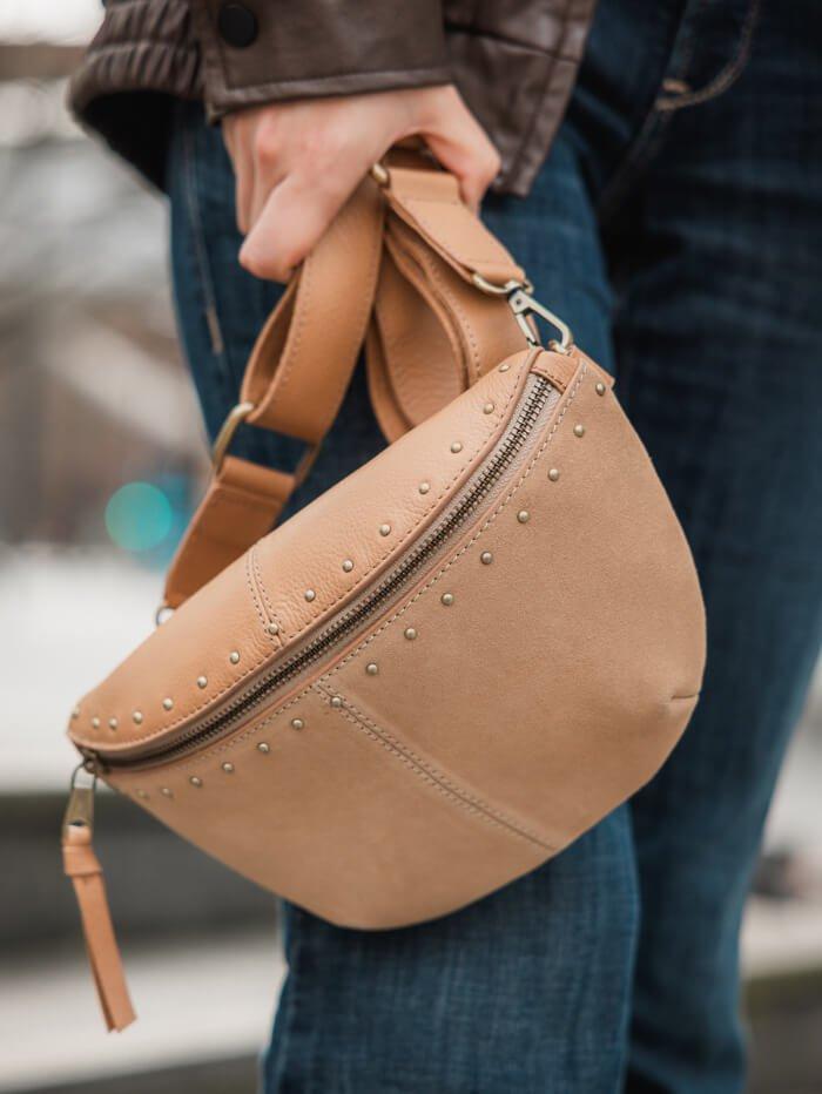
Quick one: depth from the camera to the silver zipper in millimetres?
654 mm

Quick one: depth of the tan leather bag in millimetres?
651 mm

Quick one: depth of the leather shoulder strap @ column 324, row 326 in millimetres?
724 mm

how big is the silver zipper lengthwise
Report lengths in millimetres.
225 mm

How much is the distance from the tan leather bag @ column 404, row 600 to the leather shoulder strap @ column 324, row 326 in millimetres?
140 mm

